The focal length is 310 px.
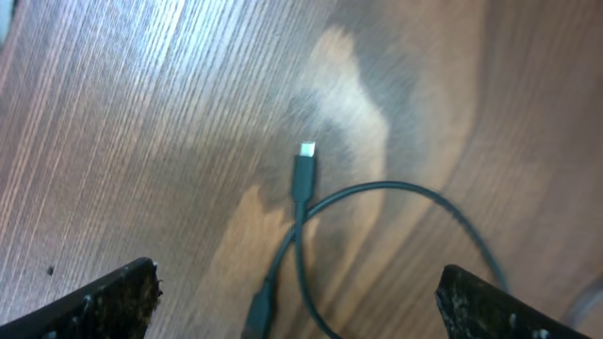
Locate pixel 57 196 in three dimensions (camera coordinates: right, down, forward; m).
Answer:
(-0.137, 0.015, 0.170)

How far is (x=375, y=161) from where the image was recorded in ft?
0.566

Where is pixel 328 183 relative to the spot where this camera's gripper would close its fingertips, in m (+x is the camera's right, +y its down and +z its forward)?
(0.016, -0.027, 0.077)

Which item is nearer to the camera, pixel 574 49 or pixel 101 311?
pixel 101 311

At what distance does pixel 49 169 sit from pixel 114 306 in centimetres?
13.7

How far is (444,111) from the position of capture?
0.172 m

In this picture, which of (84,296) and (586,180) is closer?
(84,296)

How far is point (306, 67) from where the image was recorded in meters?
0.167

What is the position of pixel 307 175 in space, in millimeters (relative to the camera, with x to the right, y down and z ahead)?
(3, 3, 170)

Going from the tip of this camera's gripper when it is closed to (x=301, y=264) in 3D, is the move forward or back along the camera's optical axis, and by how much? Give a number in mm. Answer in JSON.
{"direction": "forward", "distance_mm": 81}

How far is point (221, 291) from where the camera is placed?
178 millimetres

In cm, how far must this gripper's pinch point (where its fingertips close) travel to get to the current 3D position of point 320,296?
9.4

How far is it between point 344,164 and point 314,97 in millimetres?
41

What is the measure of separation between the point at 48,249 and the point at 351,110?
0.618 ft

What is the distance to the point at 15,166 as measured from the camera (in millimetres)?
167

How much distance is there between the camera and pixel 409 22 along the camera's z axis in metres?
0.166

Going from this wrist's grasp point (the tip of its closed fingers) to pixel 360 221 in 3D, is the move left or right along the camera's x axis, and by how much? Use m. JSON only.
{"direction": "right", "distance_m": 0.034}

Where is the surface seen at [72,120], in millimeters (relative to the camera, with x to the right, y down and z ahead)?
(-126, -28, 166)

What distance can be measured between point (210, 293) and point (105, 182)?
87 mm

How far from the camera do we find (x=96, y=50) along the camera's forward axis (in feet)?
0.533

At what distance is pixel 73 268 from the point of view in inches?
6.83

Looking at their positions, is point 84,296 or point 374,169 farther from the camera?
point 374,169

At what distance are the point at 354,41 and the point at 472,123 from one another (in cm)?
8.1

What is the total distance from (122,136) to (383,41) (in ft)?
0.501

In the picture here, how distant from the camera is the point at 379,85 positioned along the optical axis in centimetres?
16.9
